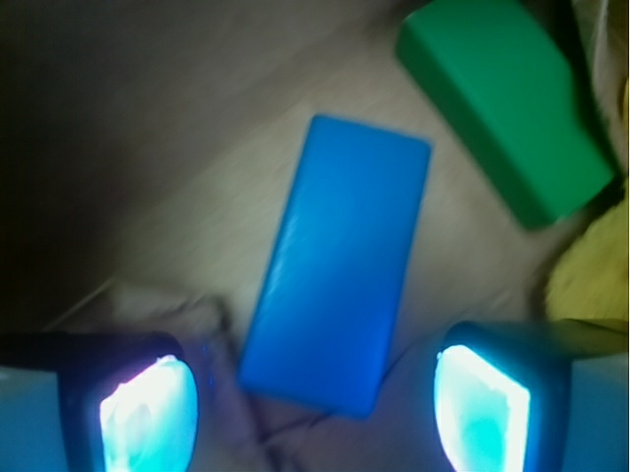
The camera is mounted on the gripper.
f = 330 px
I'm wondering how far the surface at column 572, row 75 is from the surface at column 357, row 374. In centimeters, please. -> approx. 8.6 centimetres
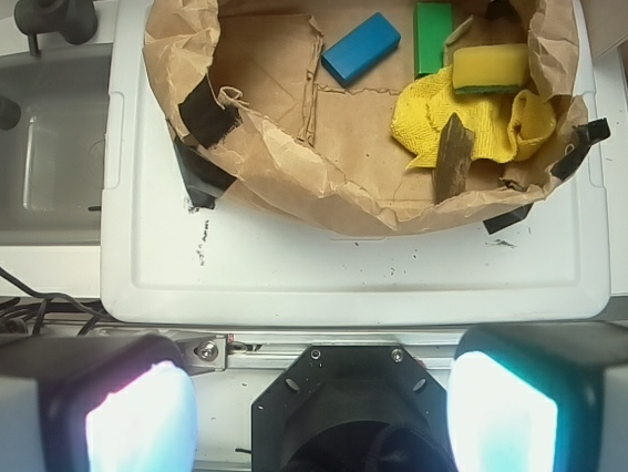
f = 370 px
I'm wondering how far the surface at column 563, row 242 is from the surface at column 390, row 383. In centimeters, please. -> approx. 17.9 centimetres
